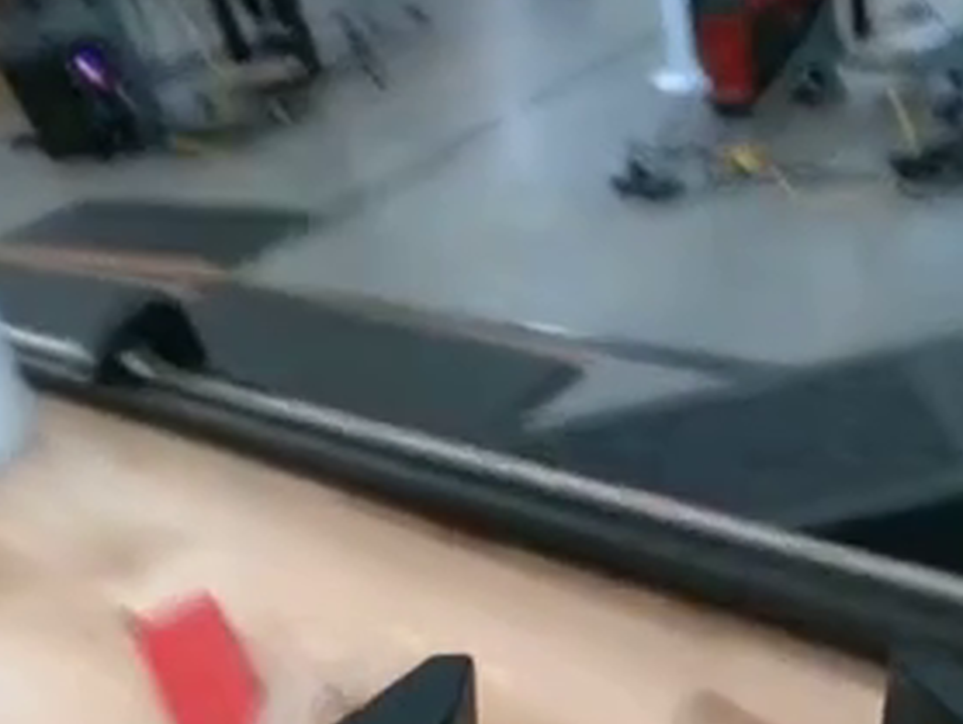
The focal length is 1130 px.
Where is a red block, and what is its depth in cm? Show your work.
Location: (185, 639)
Edge pixels: (160, 696), (249, 658)
Apparent size = sqrt((249 - 160)^2 + (696 - 658)^2) = 97 px
Physical size ≈ 3.2 cm
Depth = focal length * physical size / apparent size = 1130 * 3.2 / 97 = 37.3 cm
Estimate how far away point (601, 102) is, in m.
3.980
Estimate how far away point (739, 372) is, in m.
2.222
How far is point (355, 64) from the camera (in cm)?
513.6
